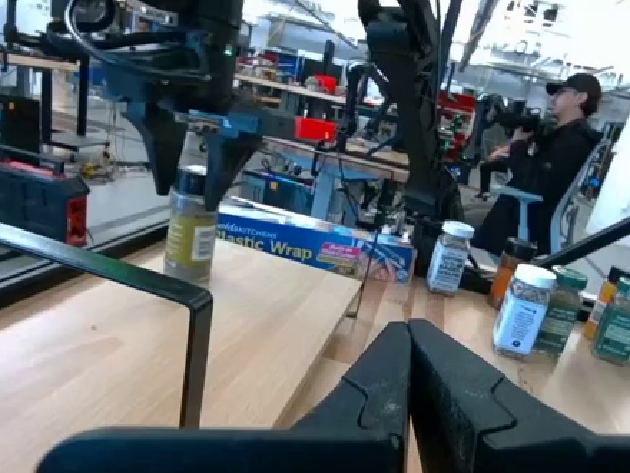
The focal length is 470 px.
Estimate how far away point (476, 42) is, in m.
3.987
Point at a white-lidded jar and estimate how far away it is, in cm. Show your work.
Pixel: (526, 300)
Opposite edges: (507, 355), (538, 267)
Span in the image = √((538 − 507)² + (355 − 267)²) = 93 px
Real span ≈ 11.1 cm
Distance from the camera = focal length × real span / span in the image = 470 × 11.1 / 93 = 56.1 cm
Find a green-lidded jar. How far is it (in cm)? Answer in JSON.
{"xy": [624, 314], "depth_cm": 60.2}
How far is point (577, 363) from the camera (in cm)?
58.6
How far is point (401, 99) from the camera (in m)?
0.595
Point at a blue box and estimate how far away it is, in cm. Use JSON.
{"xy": [330, 245], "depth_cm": 67.8}
